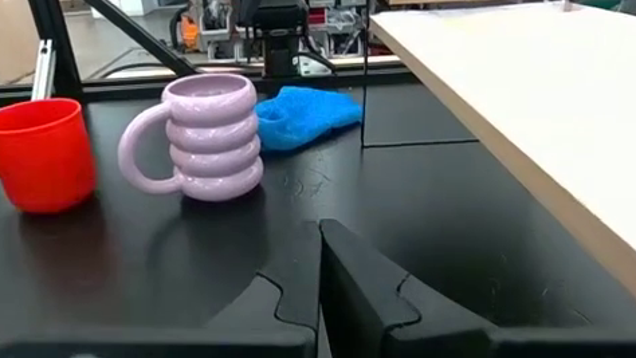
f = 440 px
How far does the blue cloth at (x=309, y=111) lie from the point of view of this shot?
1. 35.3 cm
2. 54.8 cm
2
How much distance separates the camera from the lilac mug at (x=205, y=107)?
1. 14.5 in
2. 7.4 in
1
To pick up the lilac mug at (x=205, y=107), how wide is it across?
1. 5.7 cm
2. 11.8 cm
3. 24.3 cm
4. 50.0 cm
2
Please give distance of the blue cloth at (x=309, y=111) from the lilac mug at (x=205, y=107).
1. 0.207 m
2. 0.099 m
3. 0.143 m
1
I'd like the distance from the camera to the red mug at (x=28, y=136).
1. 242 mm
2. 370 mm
2
